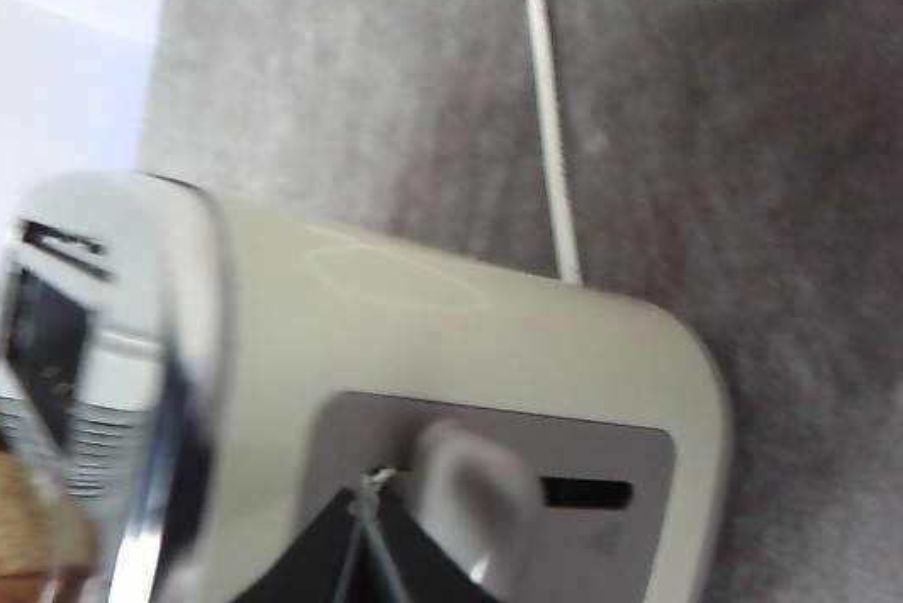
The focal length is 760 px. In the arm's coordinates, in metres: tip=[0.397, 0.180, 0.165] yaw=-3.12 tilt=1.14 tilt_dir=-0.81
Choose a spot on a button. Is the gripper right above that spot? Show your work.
Button: at (471, 496)
Where the gripper would land: (437, 512)
Error right in the picture ≈ 0.007 m
Error up in the picture ≈ 0.002 m
Picture right, in the arm's axes = (cos(yaw), sin(yaw)) = (cos(-3.12), sin(-3.12)) = (-1.000, -0.022)
Picture up, in the arm's axes = (-sin(yaw), cos(yaw)) = (0.022, -1.000)
Move = error right × picture right + error up × picture up = 0.007 × (-1.000, -0.022) + 0.002 × (0.022, -1.000) = (-0.007, -0.002) m
New position = tip + move = (0.397, 0.180) + (-0.007, -0.002) = (0.390, 0.178) m
Length of the move = √((-0.007)² + (-0.002)²) = 0.007 m
Lined up (within 0.02 m)? 0.007 < 0.02, so yes
